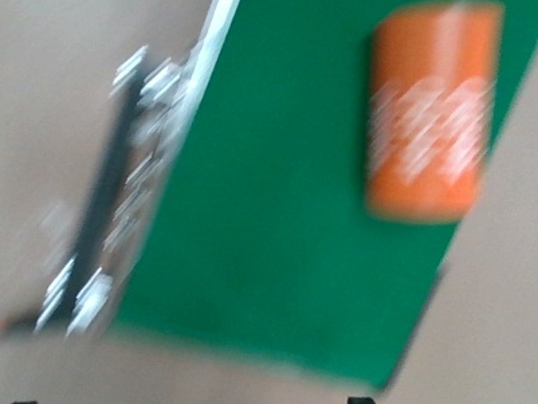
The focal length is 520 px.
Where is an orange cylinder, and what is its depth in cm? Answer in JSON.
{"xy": [432, 48], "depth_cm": 21.0}
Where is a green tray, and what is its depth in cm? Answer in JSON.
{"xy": [269, 262], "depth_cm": 24.2}
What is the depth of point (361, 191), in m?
0.24
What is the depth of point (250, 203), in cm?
23.3
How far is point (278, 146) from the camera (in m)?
0.23
